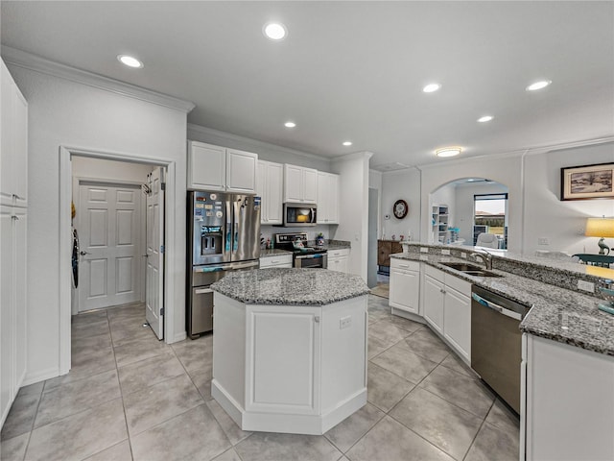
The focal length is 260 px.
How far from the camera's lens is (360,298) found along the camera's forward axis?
6.37ft

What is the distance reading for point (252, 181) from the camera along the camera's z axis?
381 cm

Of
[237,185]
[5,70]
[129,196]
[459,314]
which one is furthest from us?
[129,196]

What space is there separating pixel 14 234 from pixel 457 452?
3.38m

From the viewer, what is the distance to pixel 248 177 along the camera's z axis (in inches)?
148

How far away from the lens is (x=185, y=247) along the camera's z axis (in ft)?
10.2

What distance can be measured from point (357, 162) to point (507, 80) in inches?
113

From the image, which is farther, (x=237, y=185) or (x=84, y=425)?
(x=237, y=185)

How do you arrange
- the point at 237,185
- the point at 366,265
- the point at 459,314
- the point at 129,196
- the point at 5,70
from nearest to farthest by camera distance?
1. the point at 5,70
2. the point at 459,314
3. the point at 237,185
4. the point at 129,196
5. the point at 366,265

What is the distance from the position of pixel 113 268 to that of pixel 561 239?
7701 mm

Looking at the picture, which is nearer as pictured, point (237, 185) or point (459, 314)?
point (459, 314)

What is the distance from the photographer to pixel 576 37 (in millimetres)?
1901

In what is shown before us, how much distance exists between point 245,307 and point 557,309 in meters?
2.02

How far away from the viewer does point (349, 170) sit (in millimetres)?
5363

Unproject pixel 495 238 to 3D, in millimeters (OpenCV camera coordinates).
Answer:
(5126, 222, 7016)

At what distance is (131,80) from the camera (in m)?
2.54

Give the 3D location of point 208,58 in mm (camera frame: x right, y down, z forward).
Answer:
(-837, -1467, 2197)

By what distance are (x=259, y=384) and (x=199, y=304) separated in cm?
172

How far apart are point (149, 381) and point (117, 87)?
2832 millimetres

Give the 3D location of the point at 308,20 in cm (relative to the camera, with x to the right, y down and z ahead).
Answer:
(1, -144, 177)

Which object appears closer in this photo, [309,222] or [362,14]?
[362,14]

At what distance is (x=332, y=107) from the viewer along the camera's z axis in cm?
313

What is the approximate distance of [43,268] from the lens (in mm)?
2297
